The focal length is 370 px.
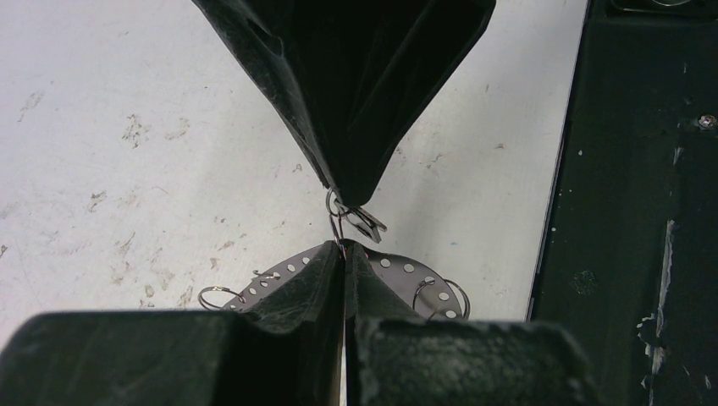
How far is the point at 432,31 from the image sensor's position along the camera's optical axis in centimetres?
10.0

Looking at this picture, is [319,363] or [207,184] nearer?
[319,363]

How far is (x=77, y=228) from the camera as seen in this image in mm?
309

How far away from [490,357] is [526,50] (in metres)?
0.304

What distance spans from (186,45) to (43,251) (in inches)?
8.87

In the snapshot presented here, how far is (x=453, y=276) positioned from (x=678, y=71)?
0.685ft

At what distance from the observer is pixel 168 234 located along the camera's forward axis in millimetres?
289

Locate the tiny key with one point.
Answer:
(366, 222)

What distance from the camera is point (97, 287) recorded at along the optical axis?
287 mm

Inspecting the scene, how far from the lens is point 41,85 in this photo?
38.0 centimetres

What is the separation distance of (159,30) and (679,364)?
0.492 m

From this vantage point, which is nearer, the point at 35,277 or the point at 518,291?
the point at 518,291

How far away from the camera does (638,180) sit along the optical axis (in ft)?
0.754

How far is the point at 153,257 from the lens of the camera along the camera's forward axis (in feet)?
0.935

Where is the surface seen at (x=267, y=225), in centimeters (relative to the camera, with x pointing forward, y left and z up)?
(27.4, 6.6, -1.3)

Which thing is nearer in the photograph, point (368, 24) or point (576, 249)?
point (368, 24)

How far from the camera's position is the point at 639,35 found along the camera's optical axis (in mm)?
262

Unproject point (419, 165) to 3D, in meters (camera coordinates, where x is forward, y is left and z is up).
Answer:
(0.265, -0.045, 0.030)
